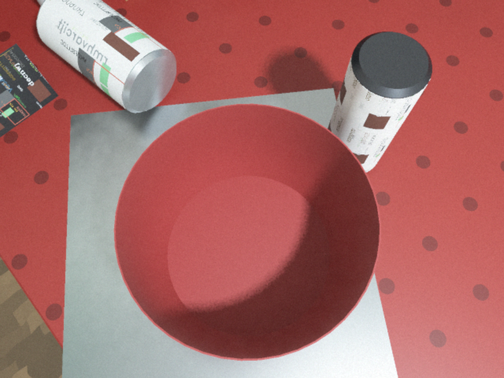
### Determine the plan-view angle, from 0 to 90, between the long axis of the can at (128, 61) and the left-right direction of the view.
40°

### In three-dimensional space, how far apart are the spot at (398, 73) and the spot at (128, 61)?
21.8cm

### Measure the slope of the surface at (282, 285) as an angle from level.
0°

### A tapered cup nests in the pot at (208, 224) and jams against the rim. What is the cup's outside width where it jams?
17.1cm

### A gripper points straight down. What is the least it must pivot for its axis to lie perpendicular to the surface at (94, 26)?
5°

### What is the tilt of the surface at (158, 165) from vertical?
3°

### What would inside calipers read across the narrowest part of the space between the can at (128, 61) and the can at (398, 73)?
15.1cm

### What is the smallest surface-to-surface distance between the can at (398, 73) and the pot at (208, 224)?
2.2cm

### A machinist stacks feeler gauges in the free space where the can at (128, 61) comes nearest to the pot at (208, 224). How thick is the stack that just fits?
7.9cm

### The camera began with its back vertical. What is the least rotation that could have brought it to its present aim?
69°

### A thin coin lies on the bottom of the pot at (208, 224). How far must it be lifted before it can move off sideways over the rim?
9.3cm

